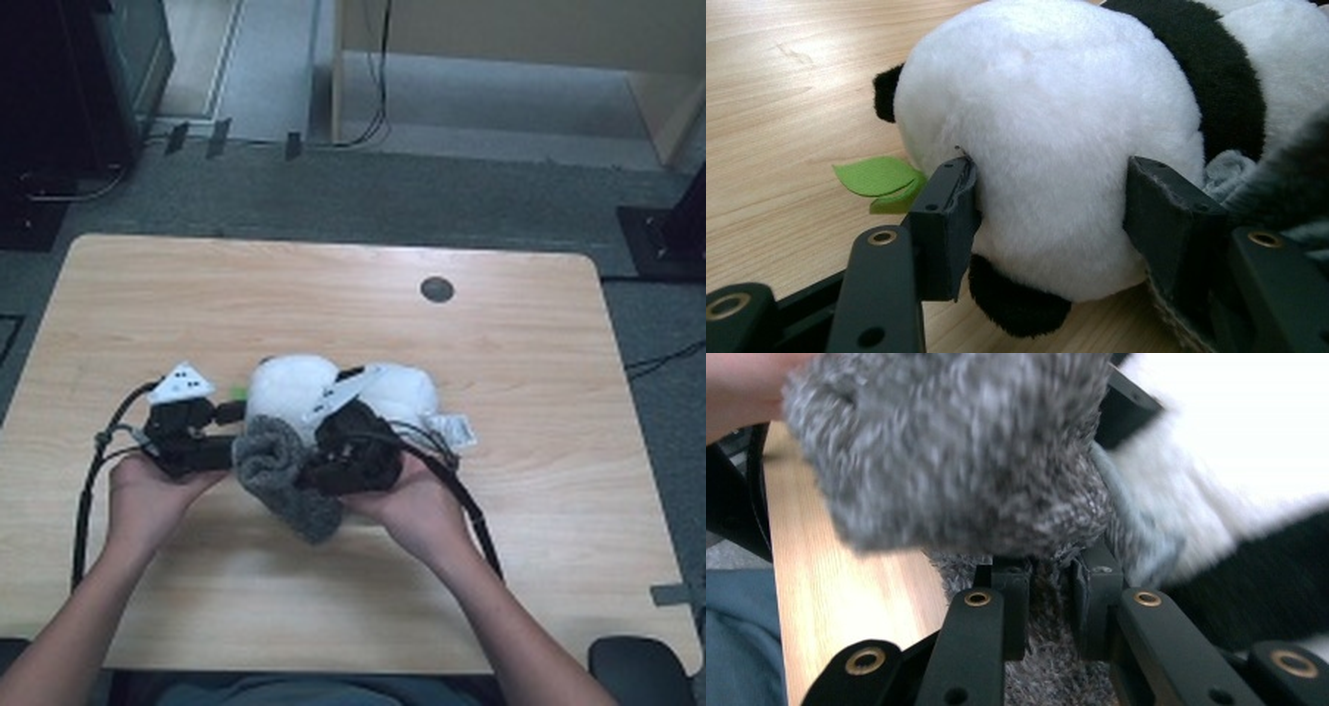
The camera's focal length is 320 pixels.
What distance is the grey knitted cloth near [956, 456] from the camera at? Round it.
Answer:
About 6 centimetres
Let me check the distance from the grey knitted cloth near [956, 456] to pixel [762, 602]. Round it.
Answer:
About 26 centimetres
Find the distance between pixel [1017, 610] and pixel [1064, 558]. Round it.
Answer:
About 2 centimetres
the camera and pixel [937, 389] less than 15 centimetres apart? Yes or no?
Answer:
Yes
